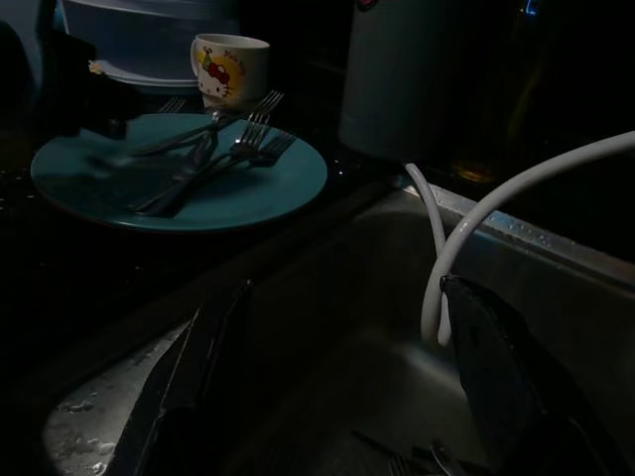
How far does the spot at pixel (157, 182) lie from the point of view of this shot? 12 inches
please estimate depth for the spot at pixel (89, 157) 12 inches
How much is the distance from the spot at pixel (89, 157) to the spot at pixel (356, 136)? 10 inches
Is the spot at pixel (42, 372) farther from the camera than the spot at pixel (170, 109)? No
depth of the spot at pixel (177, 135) 14 inches
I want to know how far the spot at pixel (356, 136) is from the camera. 17 inches
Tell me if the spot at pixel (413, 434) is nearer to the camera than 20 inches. Yes
